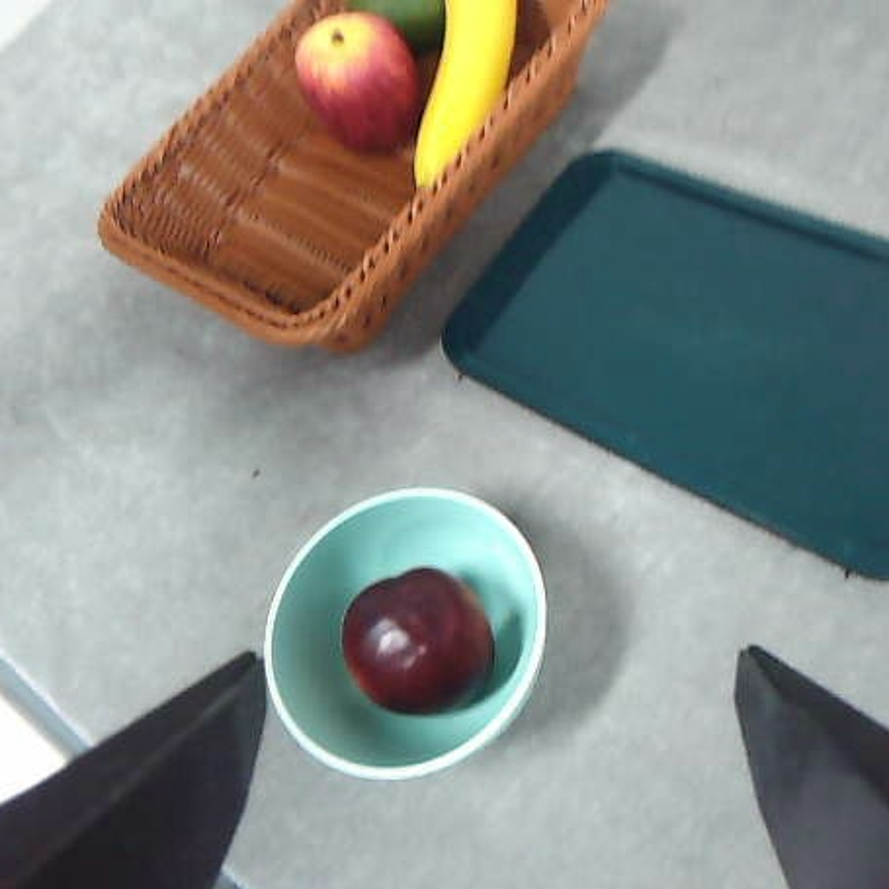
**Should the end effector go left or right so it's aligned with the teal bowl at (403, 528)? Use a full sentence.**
Relative to my fingers, the teal bowl at (403, 528) is on my left.

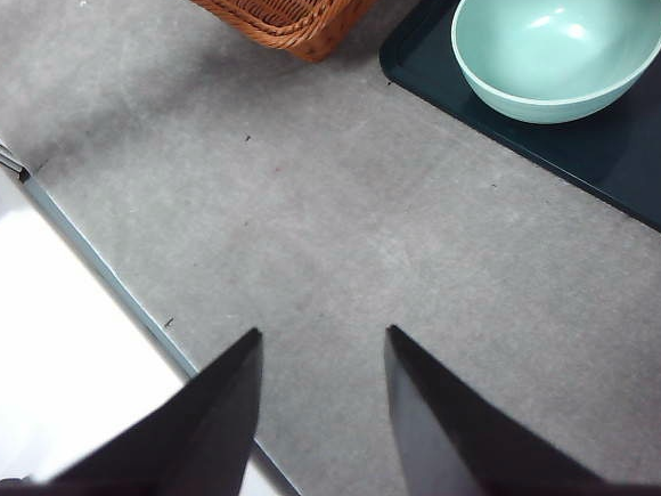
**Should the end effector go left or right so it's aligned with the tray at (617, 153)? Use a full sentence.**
Relative to my fingers, the tray at (617, 153) is on my right.

